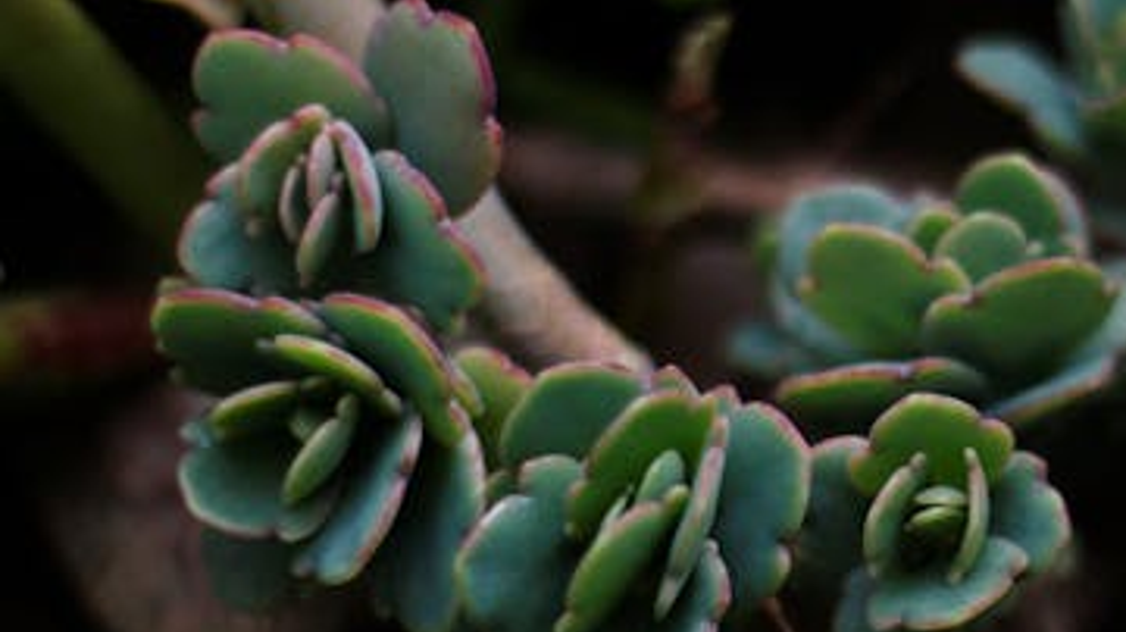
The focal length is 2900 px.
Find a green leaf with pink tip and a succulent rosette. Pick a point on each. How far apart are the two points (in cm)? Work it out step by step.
Green leaf with pink tip: at (436, 98), depth: about 39.9 cm
Succulent rosette: at (611, 570), depth: about 37.7 cm
Difference across the image: about 6.8 cm
Depth difference = 39.9 - 37.7 = 2.2 cm
Straight-line distance = sqrt(difference across the image^2 + depth difference^2) = sqrt(6.8^2 + 2.2^2) = 7.1 cm
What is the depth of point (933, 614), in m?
0.39
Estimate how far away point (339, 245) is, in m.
0.40
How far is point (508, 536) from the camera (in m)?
0.38
